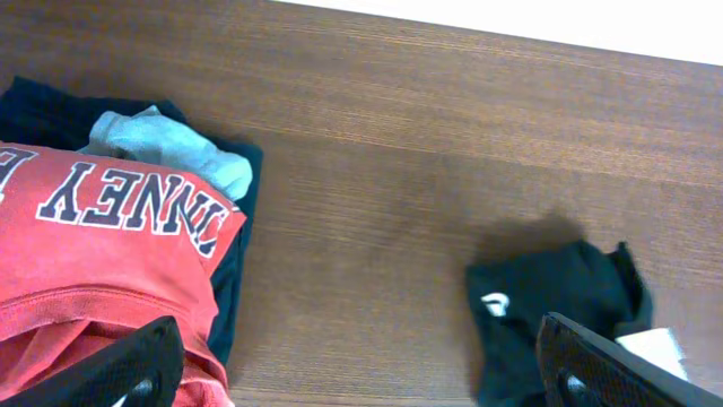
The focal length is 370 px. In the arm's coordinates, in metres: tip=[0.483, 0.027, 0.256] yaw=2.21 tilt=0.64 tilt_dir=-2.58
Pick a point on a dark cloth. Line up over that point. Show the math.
Dark cloth: pixel (573, 282)
Going straight down, the gripper lands at: (343, 288)
Error right in the picture ≈ 0.212 m
Error up in the picture ≈ 0.008 m
Picture right, in the arm's axes = (cos(yaw), sin(yaw)) = (cos(2.21), sin(2.21)) = (-0.597, 0.803)
Picture up, in the arm's axes = (-sin(yaw), cos(yaw)) = (-0.803, -0.597)
Move = error right × picture right + error up × picture up = 0.212 × (-0.597, 0.803) + 0.008 × (-0.803, -0.597) = (-0.133, 0.165) m
Target = tip + move = (0.483, 0.027) + (-0.133, 0.165) = (0.350, 0.192) m
Distance to move = √((-0.133)² + 0.165²) = 0.212 m
Lined up already (within 0.02 m)? 0.212 ≥ 0.02, so no
